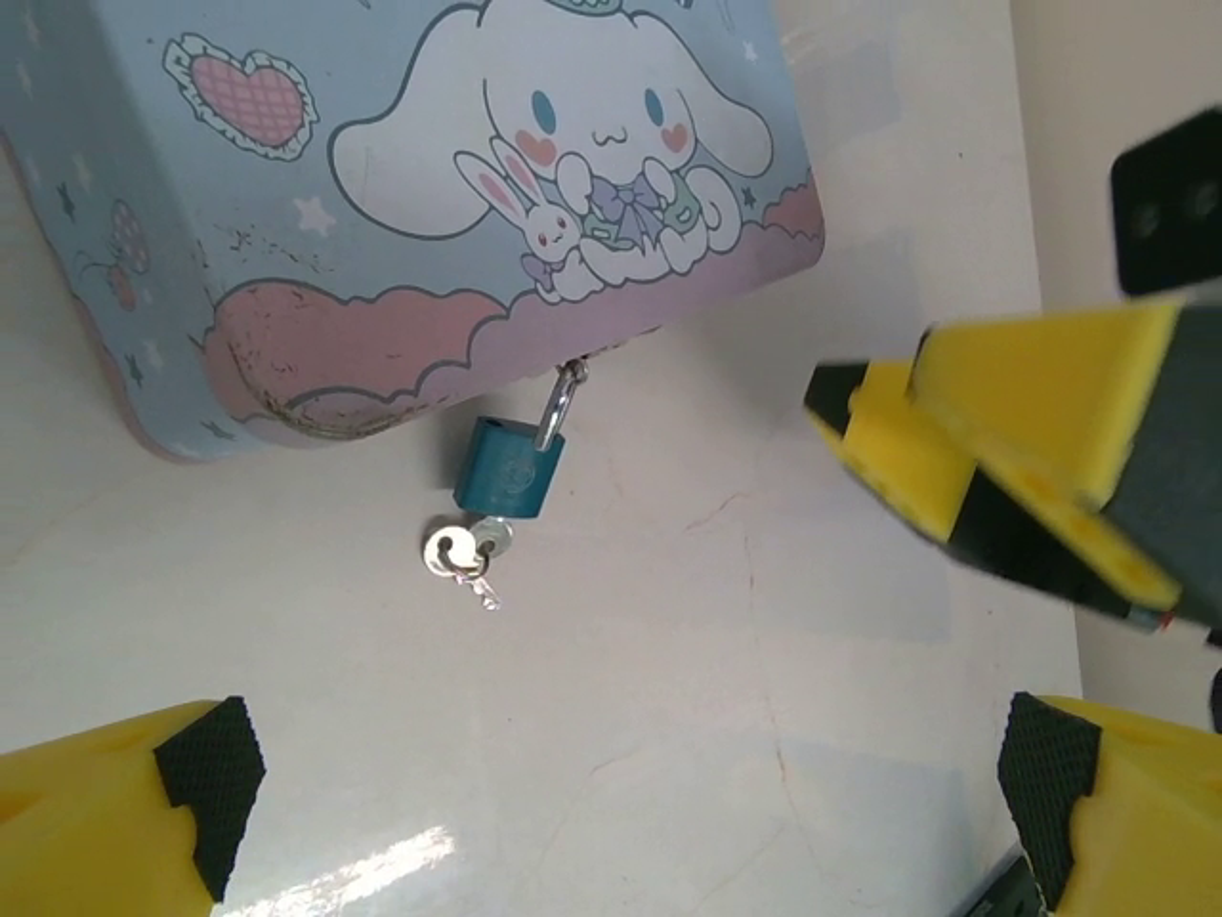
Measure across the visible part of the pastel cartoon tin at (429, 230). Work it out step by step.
Actual span ≈ 18.5 cm
Endpoints: (41, 230), (823, 230)
Span in the image = 823 − 41 = 782 px
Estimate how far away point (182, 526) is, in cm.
16.1
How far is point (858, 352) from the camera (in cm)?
38.6
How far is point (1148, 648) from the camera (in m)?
0.616
